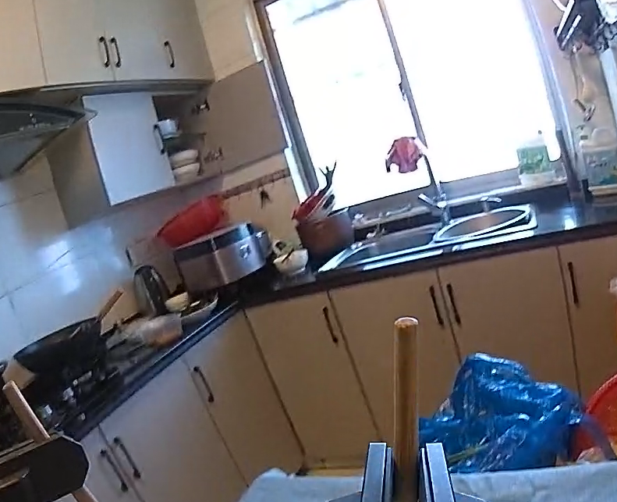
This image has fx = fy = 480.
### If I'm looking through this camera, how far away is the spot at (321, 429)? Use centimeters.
That's 176.0 centimeters.

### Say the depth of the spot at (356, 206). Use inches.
It's about 84.1 inches away.

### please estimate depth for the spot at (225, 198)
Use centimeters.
228.2 centimeters from the camera.

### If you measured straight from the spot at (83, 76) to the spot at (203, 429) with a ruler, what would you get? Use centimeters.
My estimate is 125.2 centimeters.

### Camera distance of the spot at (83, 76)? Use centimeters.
Maybe 146.1 centimeters.

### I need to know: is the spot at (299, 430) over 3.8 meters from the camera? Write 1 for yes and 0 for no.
0

